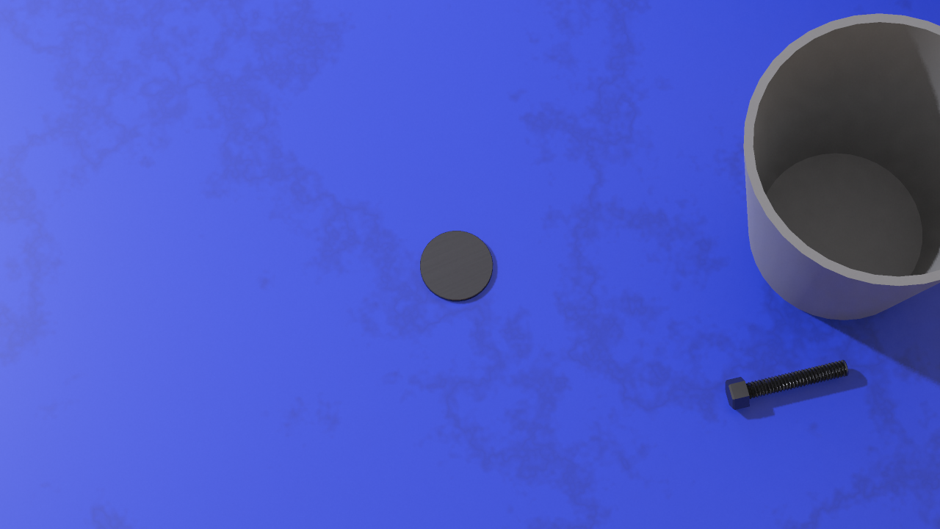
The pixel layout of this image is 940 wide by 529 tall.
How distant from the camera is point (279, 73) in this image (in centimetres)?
71.4

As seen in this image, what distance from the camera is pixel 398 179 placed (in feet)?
2.30

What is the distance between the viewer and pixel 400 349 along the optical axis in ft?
2.24

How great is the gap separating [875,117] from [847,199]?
0.03m

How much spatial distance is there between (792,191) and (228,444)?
0.22m

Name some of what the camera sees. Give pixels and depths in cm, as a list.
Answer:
- coin (456,266): 69.1 cm

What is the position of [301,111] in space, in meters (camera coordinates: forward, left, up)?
(0.710, 0.061, 0.055)

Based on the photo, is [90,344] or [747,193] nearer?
[747,193]

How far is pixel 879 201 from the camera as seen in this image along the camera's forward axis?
27.43 inches

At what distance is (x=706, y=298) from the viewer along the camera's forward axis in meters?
0.69

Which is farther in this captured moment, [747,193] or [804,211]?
[804,211]

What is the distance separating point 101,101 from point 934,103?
29.2 centimetres

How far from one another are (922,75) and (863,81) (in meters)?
0.02

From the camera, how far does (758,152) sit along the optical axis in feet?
2.13

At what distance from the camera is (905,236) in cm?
69.3

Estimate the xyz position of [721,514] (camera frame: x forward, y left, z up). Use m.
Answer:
(0.667, -0.085, -0.084)

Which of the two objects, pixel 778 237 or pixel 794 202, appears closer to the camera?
pixel 778 237

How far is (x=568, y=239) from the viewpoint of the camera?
2.284 feet
